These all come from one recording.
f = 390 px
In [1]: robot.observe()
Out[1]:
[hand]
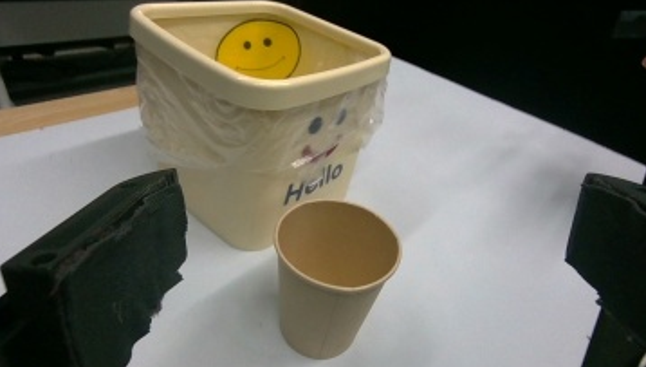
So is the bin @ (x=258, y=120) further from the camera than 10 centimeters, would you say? yes
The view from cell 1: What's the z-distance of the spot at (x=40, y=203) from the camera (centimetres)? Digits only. 32.8
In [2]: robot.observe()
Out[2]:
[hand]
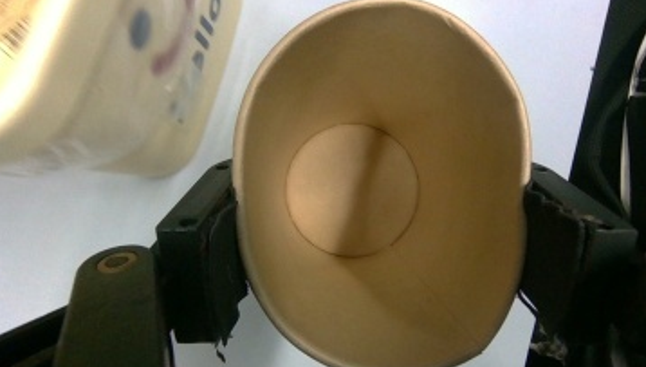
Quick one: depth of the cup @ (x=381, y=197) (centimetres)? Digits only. 15.4
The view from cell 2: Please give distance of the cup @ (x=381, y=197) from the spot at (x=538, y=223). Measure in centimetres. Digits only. 7.9
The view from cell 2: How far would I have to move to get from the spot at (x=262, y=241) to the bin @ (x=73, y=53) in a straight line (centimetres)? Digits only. 7.3
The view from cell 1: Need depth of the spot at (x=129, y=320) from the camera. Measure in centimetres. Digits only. 6.9
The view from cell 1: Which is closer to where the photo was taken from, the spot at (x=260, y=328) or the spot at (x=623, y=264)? spot at (x=623, y=264)
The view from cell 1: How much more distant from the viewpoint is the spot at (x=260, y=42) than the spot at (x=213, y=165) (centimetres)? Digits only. 10.8
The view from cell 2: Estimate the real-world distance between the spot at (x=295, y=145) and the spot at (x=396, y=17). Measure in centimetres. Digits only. 7.4
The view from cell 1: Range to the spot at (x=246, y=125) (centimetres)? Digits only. 24.5
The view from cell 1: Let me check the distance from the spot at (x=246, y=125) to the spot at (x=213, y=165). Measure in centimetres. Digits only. 5.1
